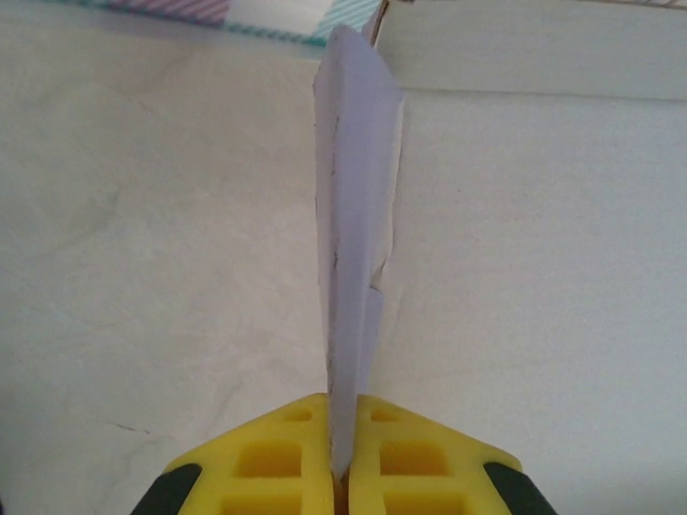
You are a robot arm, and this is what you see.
In the real scene, the surface at (106, 394) and the surface at (23, 438) are separated by 4.0 centimeters, point to point.
The surface at (266, 383) is at a depth of 28.3 centimeters.
With the surface at (480, 457) set to zero depth, the surface at (106, 394) sits at 16.7 centimeters.
Measured from the camera, the surface at (260, 74) sits behind the surface at (23, 438) by 14.0 centimeters.
